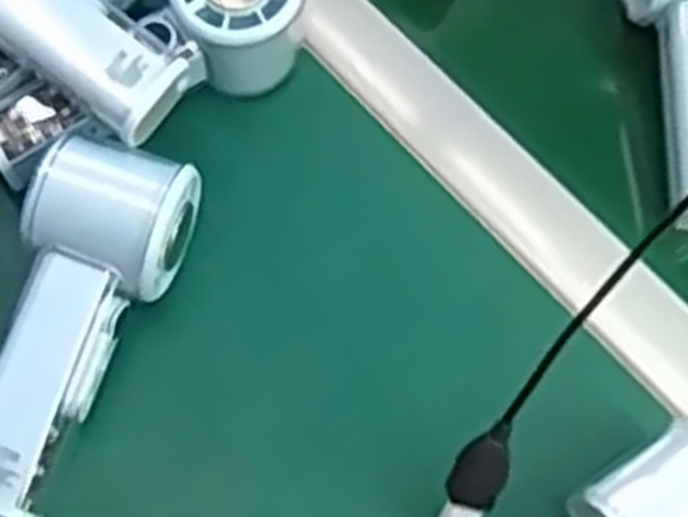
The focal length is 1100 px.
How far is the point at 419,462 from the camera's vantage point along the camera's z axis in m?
0.462

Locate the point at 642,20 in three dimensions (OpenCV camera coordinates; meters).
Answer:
(0.141, -0.113, 0.534)

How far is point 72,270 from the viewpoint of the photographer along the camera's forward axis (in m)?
0.426

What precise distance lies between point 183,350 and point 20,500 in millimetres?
93

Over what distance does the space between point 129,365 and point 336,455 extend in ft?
0.305

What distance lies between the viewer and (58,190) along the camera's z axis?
1.391 ft

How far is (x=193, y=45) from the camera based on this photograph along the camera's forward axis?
46.4cm

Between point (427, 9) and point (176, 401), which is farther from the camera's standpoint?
point (427, 9)

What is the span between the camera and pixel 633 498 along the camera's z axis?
0.417 m

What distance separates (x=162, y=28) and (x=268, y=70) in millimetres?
61

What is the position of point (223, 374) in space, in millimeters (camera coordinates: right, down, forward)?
(-51, 49, 465)

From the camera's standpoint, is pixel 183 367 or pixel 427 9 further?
pixel 427 9

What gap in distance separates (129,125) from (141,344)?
0.095 metres

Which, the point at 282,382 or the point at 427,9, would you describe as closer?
the point at 282,382

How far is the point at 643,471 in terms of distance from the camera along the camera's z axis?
1.390 ft

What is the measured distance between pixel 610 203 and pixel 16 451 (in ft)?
1.007

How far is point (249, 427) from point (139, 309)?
2.63 inches

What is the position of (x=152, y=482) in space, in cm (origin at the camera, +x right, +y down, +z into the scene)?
(-7.8, 9.1, 44.5)

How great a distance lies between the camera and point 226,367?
466mm

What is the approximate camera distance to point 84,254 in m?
0.427

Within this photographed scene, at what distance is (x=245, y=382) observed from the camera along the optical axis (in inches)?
18.35
